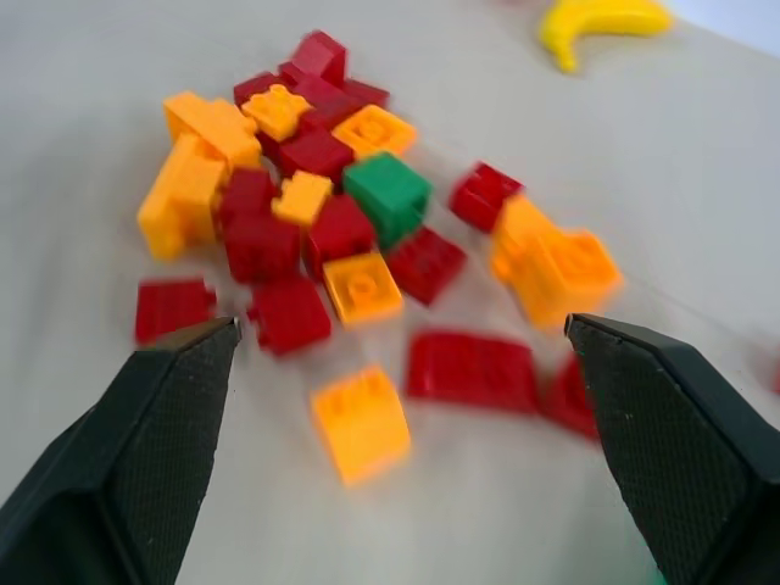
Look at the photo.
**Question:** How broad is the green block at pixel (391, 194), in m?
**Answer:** 0.033 meters.

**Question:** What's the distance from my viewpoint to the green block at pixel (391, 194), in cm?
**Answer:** 22.8 centimeters.

